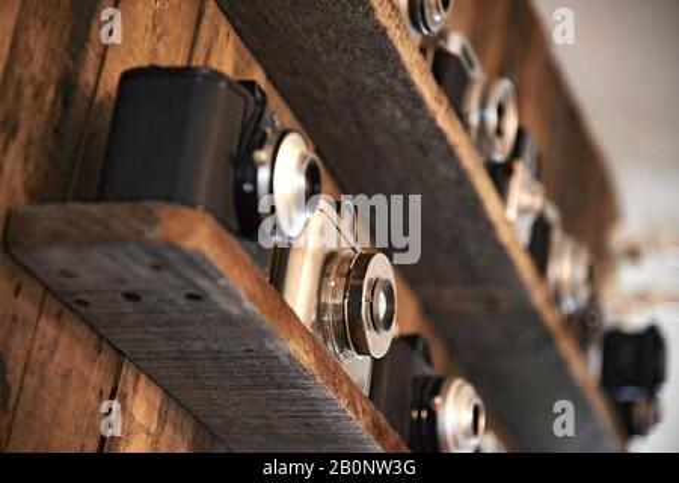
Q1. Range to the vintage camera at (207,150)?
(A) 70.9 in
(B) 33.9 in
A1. B

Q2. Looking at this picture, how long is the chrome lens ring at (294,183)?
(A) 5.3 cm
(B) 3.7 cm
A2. A

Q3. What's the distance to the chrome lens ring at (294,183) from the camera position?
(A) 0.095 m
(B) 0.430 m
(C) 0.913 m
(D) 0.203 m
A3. C

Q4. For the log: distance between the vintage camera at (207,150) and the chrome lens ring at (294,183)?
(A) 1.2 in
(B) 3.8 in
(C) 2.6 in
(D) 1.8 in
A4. C

